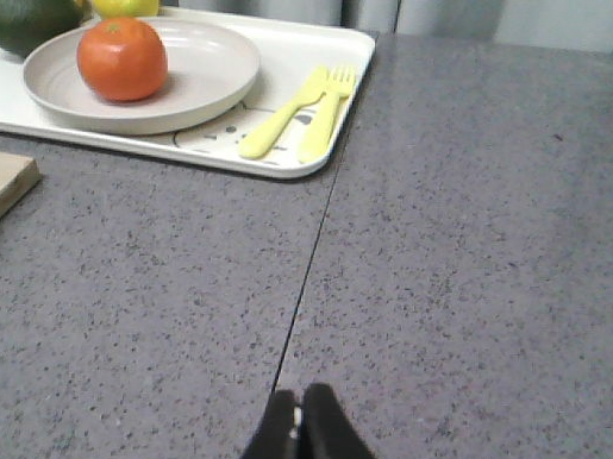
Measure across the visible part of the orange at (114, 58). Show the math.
True size ≈ 7.0 cm
Endpoints: (76, 58), (166, 58)
Size in pixels = 166 − 76 = 90 px
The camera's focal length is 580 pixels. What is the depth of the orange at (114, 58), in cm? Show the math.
Depth = focal length × true size / size in pixels = 580 × 7.0 / 90 = 45.1 cm
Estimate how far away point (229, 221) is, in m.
0.39
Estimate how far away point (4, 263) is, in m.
0.36
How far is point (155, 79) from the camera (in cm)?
48.6
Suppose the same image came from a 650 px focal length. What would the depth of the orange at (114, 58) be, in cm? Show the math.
Depth = focal length × true size / size in pixels = 650 × 7.0 / 90 = 50.6 cm
